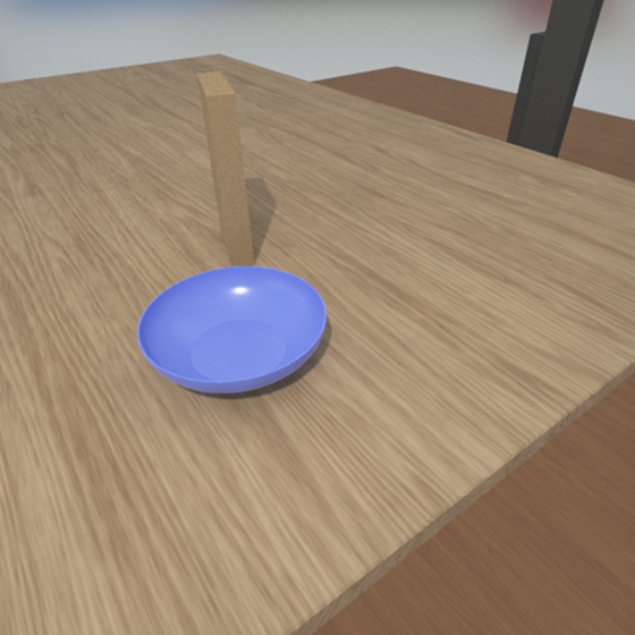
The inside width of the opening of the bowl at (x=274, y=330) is 174 millimetres.
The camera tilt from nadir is 52 deg.
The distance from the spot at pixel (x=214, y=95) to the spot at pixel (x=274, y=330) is 245 millimetres.
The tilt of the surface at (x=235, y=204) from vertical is 0 deg.
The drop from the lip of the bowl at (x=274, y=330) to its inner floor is 42 millimetres.
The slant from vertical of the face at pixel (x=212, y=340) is 90 deg.
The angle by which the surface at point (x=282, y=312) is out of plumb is 57 deg.
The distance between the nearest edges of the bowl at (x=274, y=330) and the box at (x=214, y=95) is 68 millimetres.
